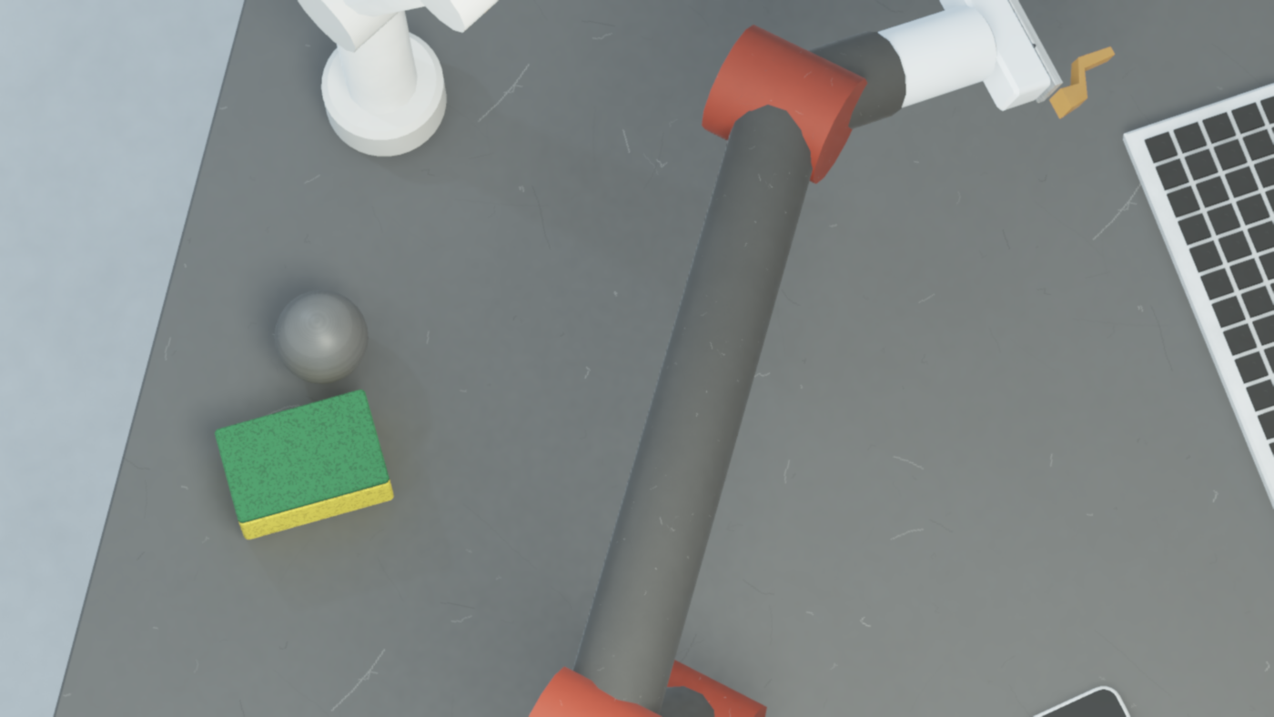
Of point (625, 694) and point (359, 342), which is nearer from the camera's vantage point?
point (625, 694)

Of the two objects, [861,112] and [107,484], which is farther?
[107,484]

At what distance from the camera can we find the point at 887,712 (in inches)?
123.05

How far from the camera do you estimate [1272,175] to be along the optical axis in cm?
321.3

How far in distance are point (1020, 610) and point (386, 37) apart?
51.0cm

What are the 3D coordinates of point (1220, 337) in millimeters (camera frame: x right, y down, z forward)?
(353, -13, 3182)

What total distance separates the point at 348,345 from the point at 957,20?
416mm

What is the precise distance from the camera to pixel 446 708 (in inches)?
123.49

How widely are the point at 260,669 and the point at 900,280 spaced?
45.6 cm

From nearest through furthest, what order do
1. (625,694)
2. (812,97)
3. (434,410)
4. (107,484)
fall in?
(625,694)
(812,97)
(434,410)
(107,484)

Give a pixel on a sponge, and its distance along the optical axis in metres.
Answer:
(304, 464), 3.151 metres

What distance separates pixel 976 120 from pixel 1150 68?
0.371ft

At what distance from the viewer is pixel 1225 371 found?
3.175m

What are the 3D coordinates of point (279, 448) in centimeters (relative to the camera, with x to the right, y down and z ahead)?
(-21.4, 5.4, 315.5)

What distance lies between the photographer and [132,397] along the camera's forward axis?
4.153 meters

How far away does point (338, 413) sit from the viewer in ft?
10.370

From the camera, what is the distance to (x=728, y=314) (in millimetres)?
2932

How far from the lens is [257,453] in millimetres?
3154
